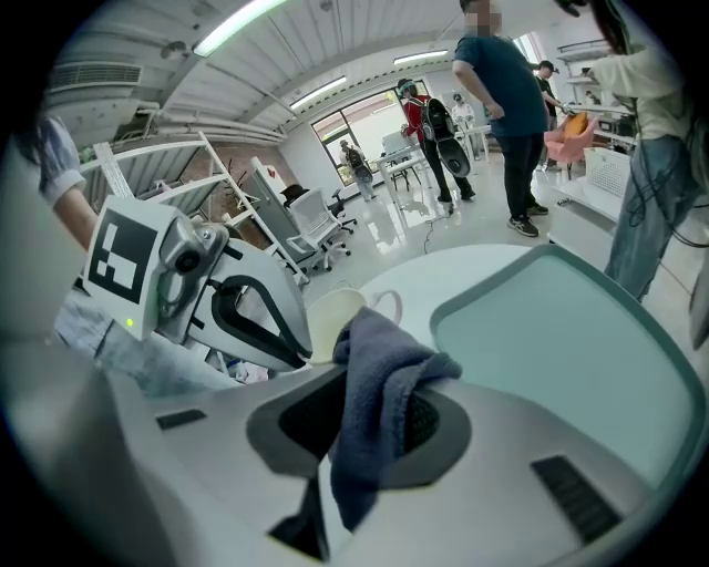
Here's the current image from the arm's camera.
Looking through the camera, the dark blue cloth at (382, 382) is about 78 millimeters away.
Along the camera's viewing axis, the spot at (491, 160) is 2363 millimeters out.
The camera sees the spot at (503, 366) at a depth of 125 millimeters.
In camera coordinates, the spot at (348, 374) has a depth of 94 millimeters.
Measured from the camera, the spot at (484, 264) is 224 millimeters away.
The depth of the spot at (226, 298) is 117 millimeters.
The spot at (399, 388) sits 70 millimeters from the camera.
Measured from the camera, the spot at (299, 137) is 3264 millimeters away.
